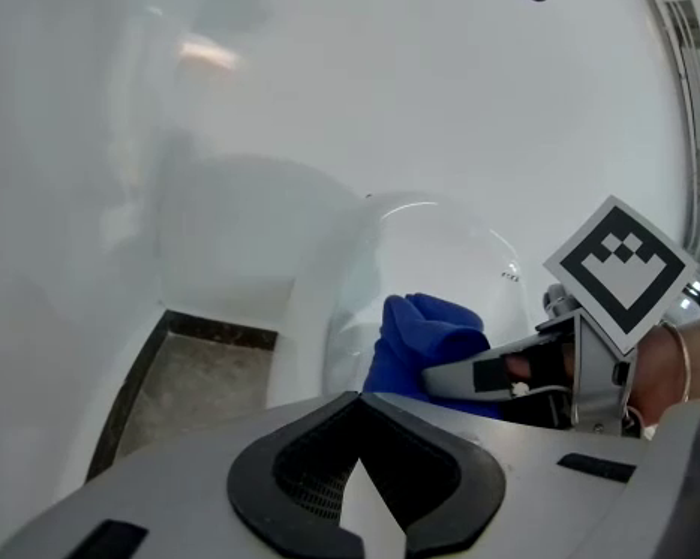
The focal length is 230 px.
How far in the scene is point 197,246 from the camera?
1.673 ft

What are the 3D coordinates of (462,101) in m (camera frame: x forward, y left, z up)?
(0.441, -0.274, 0.442)

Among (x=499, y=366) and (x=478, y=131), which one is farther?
(x=478, y=131)

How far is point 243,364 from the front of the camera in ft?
2.07

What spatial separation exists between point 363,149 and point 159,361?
30.94 inches

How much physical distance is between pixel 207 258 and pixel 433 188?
616mm

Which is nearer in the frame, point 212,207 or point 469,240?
point 469,240

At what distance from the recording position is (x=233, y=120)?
392 millimetres

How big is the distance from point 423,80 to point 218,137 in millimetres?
473

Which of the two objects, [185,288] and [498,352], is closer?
[498,352]

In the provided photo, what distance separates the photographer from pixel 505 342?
0.36m

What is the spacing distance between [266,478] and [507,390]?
0.14 m

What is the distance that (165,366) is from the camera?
517 mm

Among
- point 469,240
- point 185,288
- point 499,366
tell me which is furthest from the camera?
point 185,288

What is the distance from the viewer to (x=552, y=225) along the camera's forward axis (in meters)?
0.69

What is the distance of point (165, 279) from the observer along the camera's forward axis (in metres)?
0.53

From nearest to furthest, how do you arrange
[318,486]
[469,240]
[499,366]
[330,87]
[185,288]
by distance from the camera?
1. [318,486]
2. [499,366]
3. [469,240]
4. [330,87]
5. [185,288]

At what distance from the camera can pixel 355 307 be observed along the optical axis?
229 mm

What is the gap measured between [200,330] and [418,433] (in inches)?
29.38

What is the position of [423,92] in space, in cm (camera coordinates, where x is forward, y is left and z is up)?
(42.3, -16.7, 43.4)

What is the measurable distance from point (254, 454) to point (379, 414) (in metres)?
0.05

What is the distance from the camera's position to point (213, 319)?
0.61 m

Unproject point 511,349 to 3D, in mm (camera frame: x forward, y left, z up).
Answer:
(120, -101, -44)
